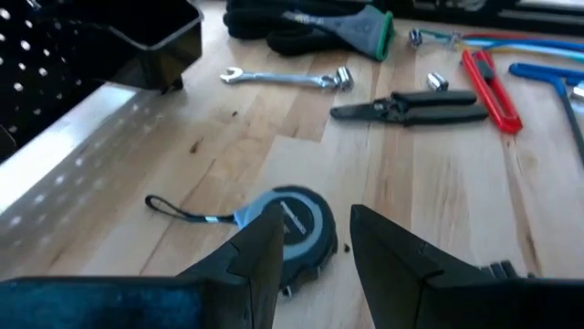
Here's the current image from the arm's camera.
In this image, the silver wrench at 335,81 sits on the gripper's right.
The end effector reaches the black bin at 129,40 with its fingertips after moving 6 in left, 3 in up and 6 in forward.
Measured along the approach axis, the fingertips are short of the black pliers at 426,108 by 9 in.
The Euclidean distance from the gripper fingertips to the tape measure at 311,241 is 3 in.
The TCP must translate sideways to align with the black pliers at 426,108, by 5 in right.
